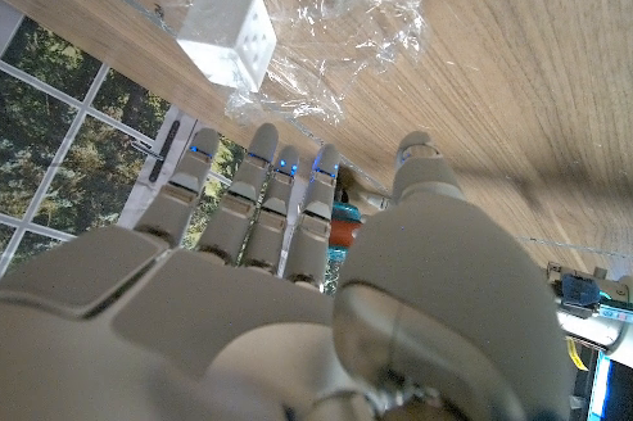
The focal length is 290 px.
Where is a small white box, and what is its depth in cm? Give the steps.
Position in the image: (226, 37)
Opposite edges: (187, 17), (273, 49)
Apparent size = √((273 - 187)² + (49 - 17)²) = 92 px
Physical size ≈ 7.4 cm
Distance from the camera = focal length · physical size / apparent size = 290 · 7.4 / 92 = 23.3 cm
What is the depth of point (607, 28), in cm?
15.7
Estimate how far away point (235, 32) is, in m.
0.214
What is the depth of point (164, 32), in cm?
33.2
